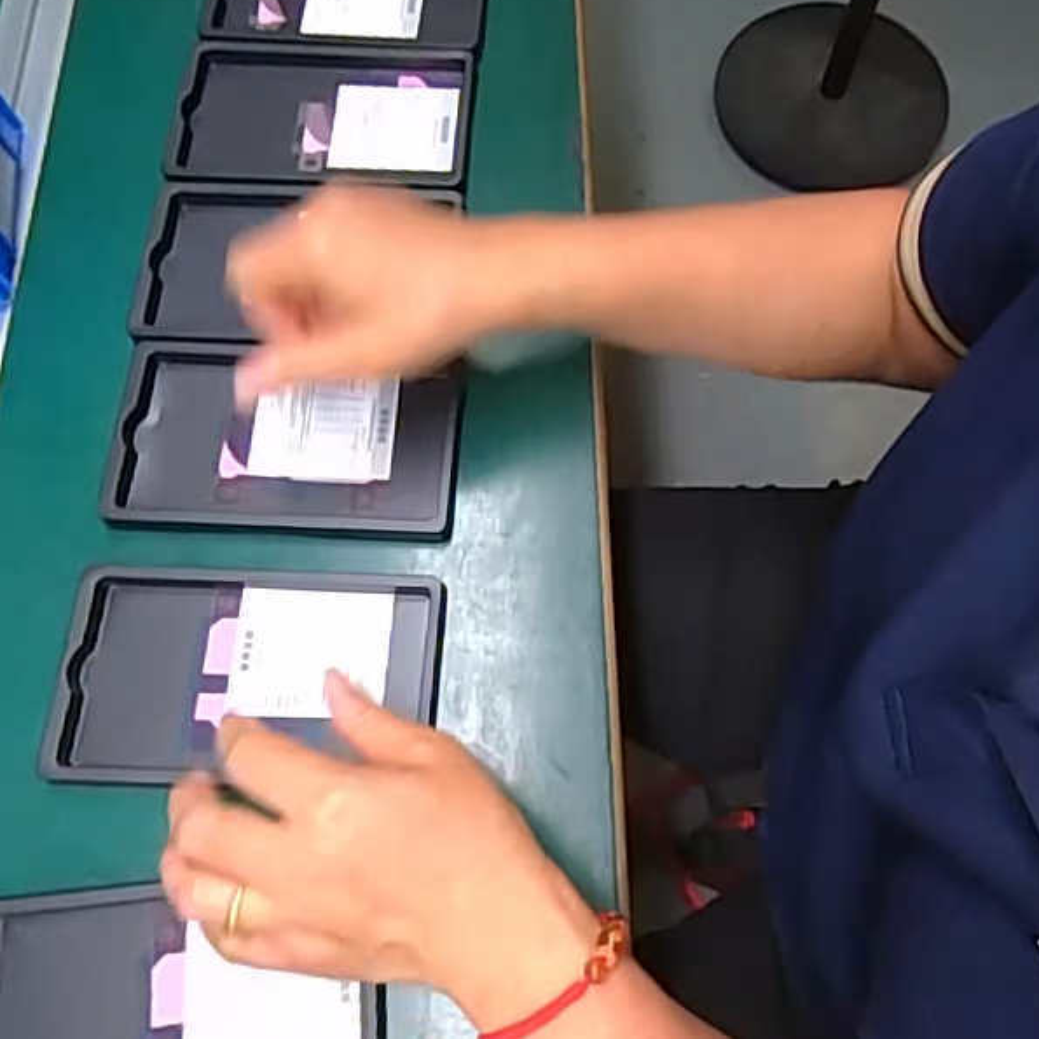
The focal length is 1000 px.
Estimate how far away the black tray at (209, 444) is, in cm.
48.2
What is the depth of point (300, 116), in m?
0.55
